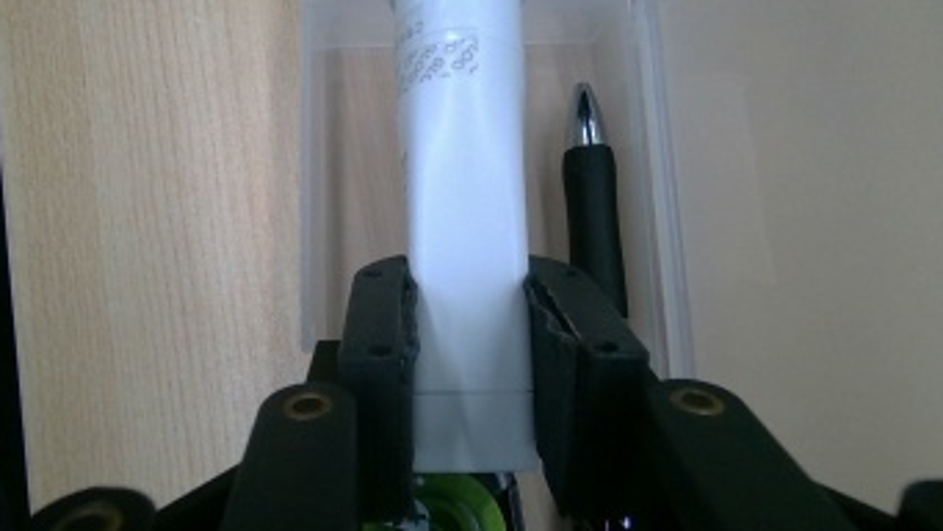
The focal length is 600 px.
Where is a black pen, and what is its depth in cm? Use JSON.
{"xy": [587, 164], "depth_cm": 13.5}
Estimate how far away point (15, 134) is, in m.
0.144
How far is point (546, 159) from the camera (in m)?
0.145
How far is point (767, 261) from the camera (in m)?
0.142
